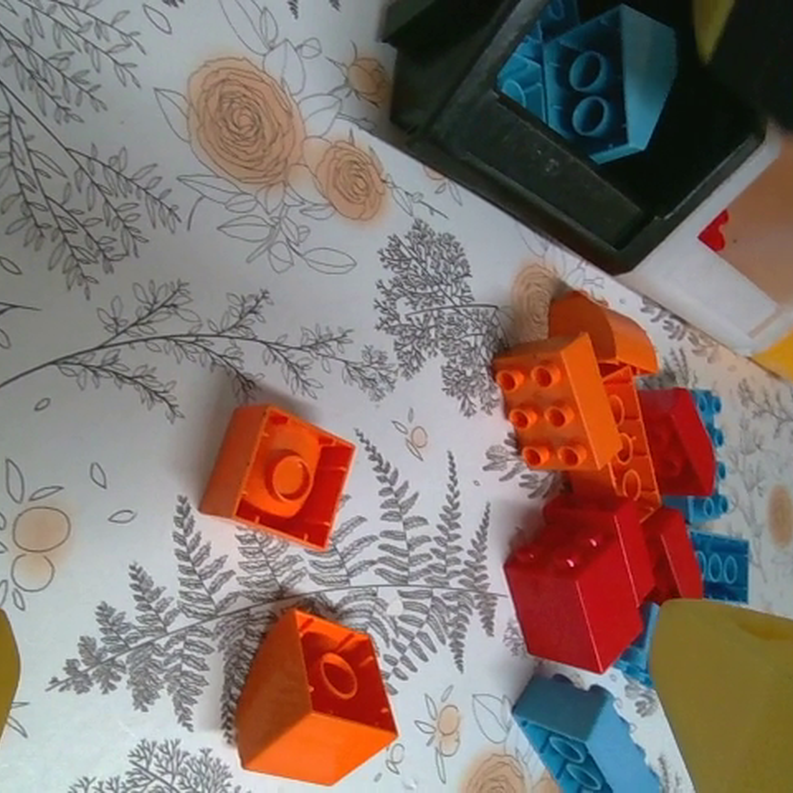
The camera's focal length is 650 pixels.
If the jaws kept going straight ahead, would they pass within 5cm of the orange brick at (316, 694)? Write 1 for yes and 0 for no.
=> 0
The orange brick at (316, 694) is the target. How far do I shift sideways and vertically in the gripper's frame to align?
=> left by 0.3cm, then down by 7.0cm
